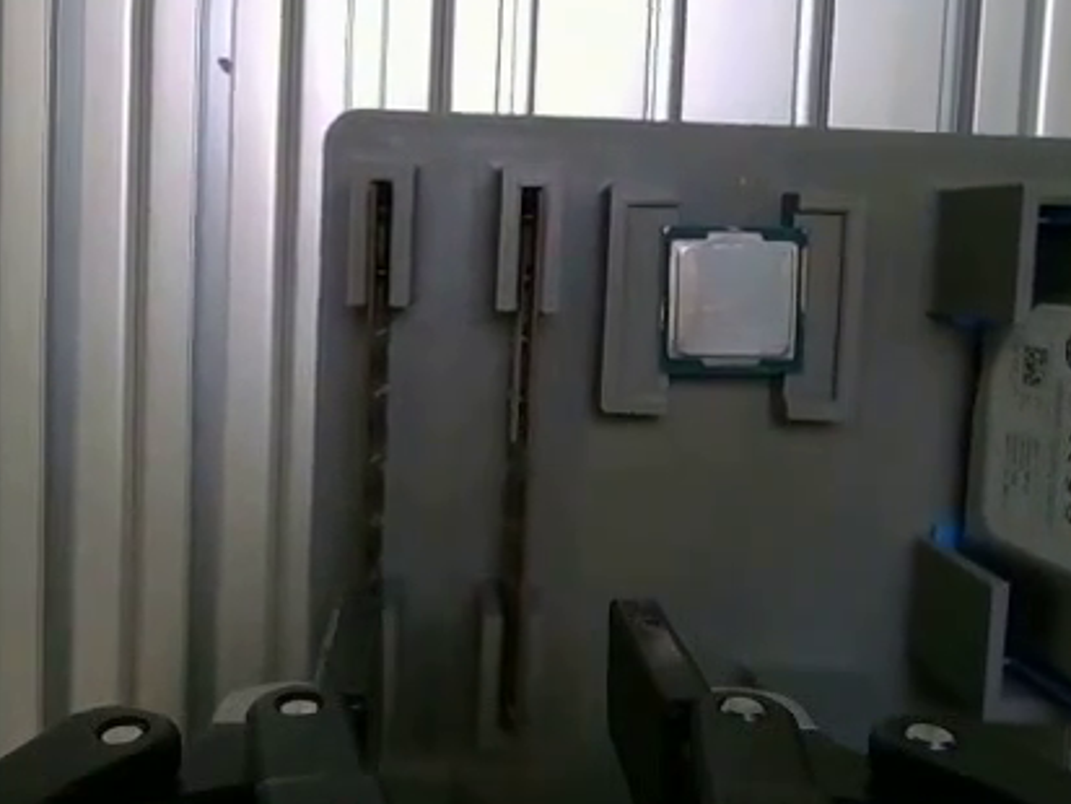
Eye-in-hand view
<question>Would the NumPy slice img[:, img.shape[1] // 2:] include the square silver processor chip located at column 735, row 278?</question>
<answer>yes</answer>
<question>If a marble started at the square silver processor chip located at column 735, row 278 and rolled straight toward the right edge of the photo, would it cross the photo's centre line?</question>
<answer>no</answer>
